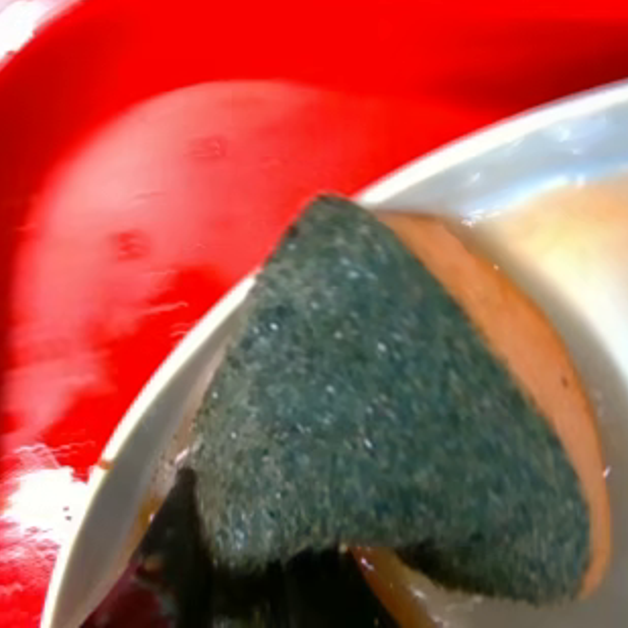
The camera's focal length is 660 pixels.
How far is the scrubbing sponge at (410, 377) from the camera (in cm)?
8.1
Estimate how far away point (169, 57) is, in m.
0.09
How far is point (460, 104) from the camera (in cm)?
9.0
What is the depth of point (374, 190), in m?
0.09
